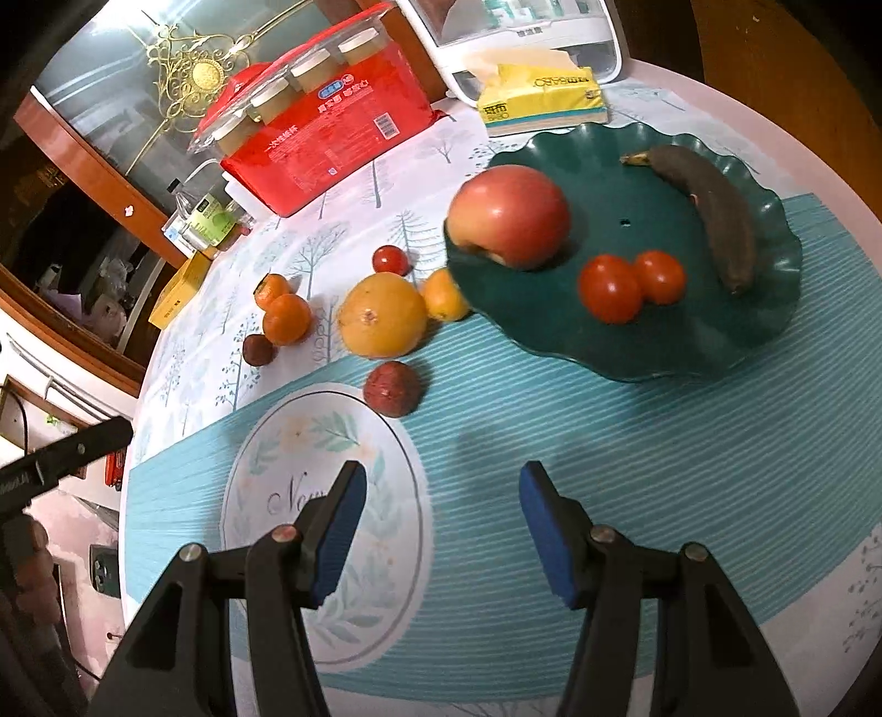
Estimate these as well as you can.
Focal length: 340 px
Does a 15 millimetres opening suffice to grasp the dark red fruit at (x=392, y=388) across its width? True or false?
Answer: False.
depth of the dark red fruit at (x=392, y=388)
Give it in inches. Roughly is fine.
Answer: 7 inches.
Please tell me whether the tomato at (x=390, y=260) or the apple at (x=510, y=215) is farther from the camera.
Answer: The tomato.
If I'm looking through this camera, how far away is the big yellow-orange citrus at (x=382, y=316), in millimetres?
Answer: 180 millimetres.
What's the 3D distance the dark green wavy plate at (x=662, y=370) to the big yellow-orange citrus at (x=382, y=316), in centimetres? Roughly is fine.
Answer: 14 centimetres.
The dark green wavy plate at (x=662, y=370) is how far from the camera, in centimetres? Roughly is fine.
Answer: 12 centimetres.
